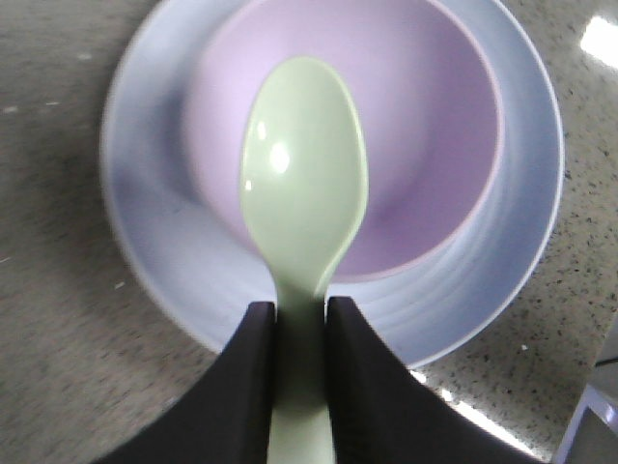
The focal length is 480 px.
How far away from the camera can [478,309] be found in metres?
0.223

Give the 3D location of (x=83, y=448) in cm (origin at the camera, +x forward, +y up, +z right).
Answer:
(23.3, -11.5, -10.4)

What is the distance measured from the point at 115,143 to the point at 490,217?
188mm

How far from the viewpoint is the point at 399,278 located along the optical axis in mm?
238

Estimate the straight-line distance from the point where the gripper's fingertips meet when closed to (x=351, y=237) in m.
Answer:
0.027

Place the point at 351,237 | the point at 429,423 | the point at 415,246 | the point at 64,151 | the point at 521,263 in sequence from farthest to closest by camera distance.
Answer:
the point at 64,151, the point at 521,263, the point at 415,246, the point at 351,237, the point at 429,423

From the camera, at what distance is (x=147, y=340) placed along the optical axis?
23.8 cm

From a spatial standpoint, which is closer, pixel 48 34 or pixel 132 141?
pixel 132 141

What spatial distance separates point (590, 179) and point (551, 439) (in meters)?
0.137

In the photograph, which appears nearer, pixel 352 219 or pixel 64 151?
pixel 352 219

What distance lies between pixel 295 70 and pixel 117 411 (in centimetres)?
19.4

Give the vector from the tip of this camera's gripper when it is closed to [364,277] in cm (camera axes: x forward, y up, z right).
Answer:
(7.0, 0.3, 2.6)

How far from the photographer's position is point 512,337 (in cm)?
24.7

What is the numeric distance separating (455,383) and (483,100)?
140mm

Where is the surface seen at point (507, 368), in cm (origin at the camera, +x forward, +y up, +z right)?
(24.5, -8.0, 10.7)

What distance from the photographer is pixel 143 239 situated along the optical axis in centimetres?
22.3

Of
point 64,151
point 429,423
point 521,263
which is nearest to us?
point 429,423

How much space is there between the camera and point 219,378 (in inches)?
3.19

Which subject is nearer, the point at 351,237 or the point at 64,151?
the point at 351,237

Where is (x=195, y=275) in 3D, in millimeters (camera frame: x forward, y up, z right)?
(225, -30, -49)

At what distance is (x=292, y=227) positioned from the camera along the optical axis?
124 millimetres

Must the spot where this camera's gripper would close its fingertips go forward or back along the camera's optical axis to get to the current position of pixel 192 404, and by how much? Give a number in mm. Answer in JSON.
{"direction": "back", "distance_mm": 47}

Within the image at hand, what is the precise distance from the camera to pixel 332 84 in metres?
0.127

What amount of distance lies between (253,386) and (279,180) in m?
0.061

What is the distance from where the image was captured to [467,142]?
8.68 inches

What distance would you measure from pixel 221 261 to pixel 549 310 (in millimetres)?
171

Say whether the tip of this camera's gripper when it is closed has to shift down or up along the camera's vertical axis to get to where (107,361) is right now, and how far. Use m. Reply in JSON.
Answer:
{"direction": "down", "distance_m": 0.044}
